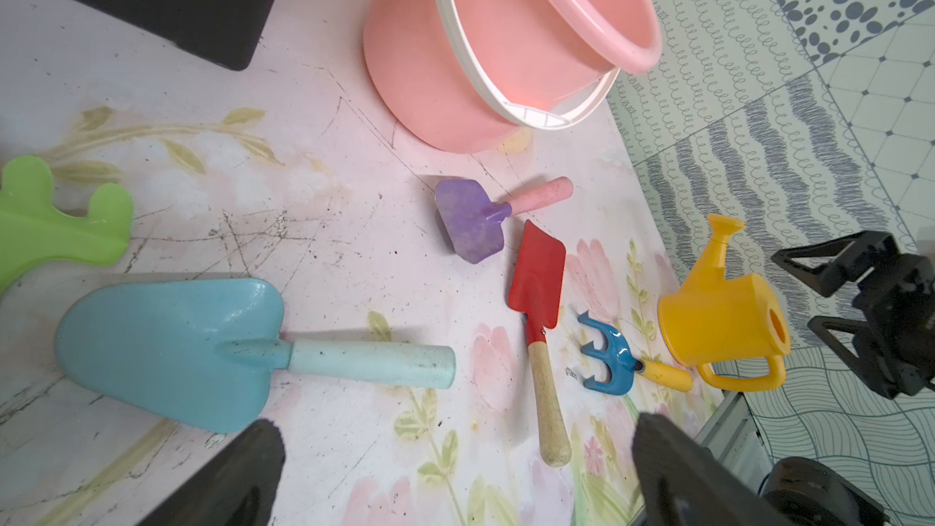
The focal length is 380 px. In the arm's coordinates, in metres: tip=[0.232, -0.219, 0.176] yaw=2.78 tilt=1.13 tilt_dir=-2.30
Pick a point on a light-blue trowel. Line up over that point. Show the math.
Light-blue trowel: pixel (174, 346)
Spot straight below the gripper: (284, 453)
Offset right in the picture ≈ -0.065 m
Offset up in the picture ≈ 0.041 m
Picture right, in the arm's axes = (cos(yaw), sin(yaw)) = (cos(2.78), sin(2.78)) = (-0.935, 0.354)
Picture up, in the arm's axes = (-sin(yaw), cos(yaw)) = (-0.354, -0.935)
Move = offset right * picture right + offset up * picture up = -0.065 * (-0.935, 0.354) + 0.041 * (-0.354, -0.935) = (0.046, -0.061) m
Target = tip + move = (0.232, -0.219) + (0.046, -0.061) = (0.278, -0.280) m
Distance to move = sqrt(0.046^2 + (-0.061)^2) = 0.076 m
Lined up before moving (within 0.02 m)? 0.076 >= 0.02, so no
